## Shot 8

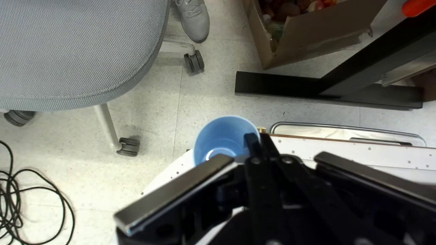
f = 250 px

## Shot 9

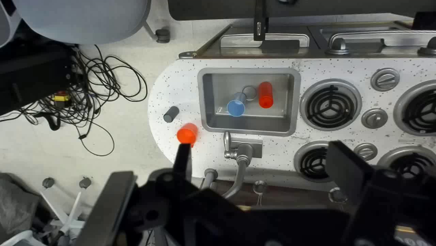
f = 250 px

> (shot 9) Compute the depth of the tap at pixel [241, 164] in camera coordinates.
629 mm
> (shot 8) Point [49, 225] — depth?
762 mm
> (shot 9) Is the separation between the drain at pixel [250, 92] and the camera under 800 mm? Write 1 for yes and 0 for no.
1
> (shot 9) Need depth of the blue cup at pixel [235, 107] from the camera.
623 mm
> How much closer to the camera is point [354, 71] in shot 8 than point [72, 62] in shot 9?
728 mm
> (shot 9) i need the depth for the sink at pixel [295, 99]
585 mm
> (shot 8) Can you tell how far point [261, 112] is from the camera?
827 mm
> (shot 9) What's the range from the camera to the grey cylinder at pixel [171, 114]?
679 mm
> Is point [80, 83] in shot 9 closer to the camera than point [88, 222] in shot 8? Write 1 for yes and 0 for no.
0
